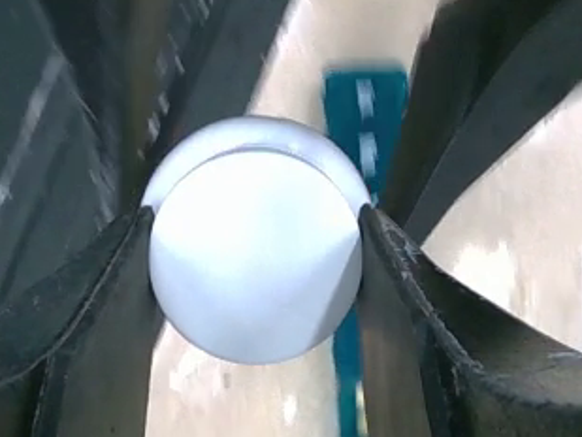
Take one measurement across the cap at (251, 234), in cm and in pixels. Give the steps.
Actual size ≈ 4.8 cm
Edge pixels: (236, 361), (266, 116)
Size in pixels = sqrt((266 - 236)^2 + (361 - 116)^2) = 247 px
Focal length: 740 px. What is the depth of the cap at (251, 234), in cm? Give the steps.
Depth = focal length * actual size / size in pixels = 740 * 4.8 / 247 = 14.4 cm
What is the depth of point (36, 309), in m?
0.092
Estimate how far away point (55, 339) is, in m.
0.082
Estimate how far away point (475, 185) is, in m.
0.356
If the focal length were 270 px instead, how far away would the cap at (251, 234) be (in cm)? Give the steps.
Depth = focal length * actual size / size in pixels = 270 * 4.8 / 247 = 5.2 cm
